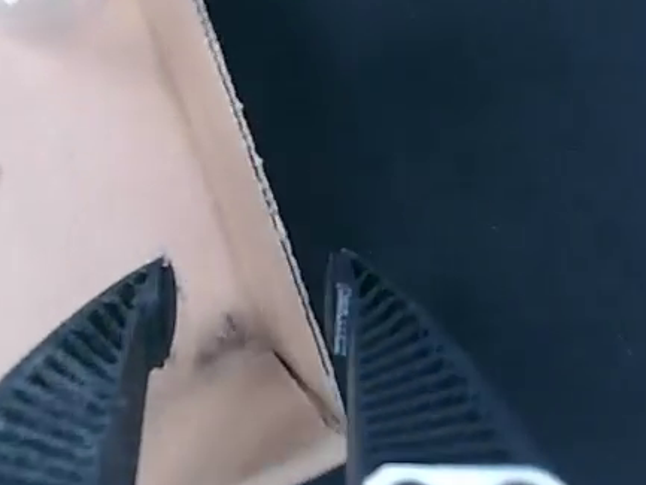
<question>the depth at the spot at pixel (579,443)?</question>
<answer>22cm</answer>
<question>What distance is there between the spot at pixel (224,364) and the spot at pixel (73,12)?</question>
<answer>10cm</answer>
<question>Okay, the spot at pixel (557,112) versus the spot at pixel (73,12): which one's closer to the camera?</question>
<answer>the spot at pixel (73,12)</answer>
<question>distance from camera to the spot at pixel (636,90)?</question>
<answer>21cm</answer>
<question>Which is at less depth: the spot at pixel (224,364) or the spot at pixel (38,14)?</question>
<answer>the spot at pixel (38,14)</answer>
